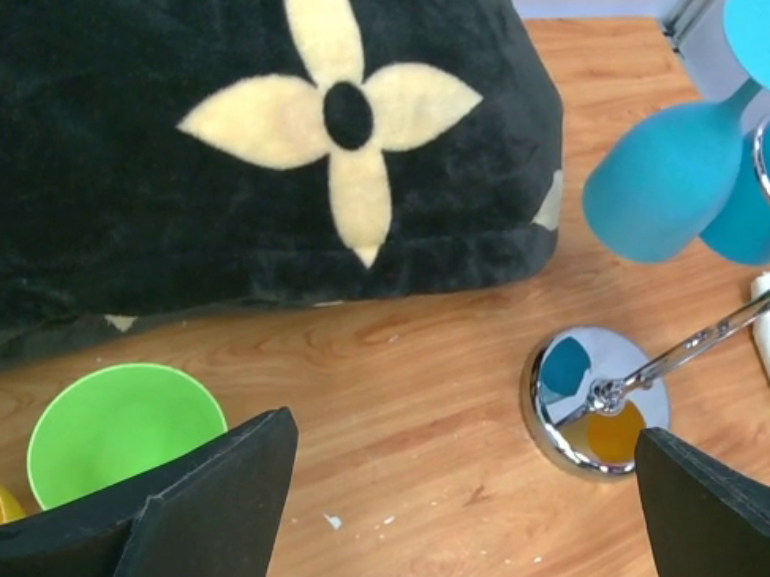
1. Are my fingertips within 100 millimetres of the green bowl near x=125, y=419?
no
